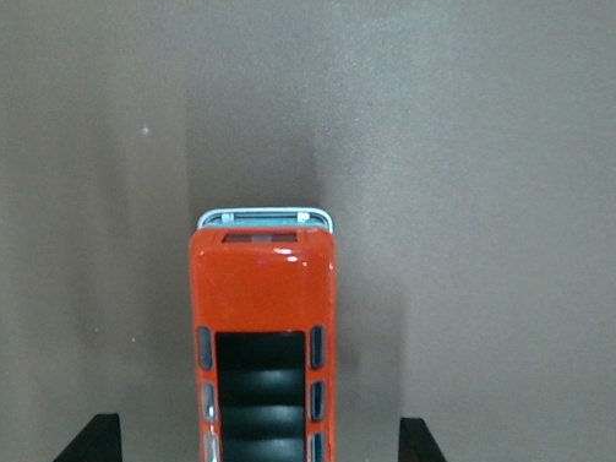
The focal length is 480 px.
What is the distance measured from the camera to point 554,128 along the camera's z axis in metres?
0.19

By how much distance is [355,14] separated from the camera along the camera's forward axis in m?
0.18

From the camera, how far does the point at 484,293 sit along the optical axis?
0.20m

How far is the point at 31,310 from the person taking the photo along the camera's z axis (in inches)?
7.52

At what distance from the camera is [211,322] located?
137mm

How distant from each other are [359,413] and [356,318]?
0.145ft

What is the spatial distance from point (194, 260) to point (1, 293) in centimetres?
10.7

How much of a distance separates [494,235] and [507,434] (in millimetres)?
92

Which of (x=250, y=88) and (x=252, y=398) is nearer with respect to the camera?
(x=252, y=398)

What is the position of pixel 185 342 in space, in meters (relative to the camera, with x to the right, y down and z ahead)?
(-0.052, 0.047, 0.196)

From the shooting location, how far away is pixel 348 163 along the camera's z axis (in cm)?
18.9

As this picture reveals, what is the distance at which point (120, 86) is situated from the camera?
0.18 meters

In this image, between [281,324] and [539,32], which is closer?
[281,324]

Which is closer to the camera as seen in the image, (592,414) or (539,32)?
(539,32)

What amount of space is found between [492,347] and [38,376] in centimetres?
19.6

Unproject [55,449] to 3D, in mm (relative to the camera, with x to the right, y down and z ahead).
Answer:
(-112, 96, 200)

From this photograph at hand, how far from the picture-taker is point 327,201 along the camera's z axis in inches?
7.53
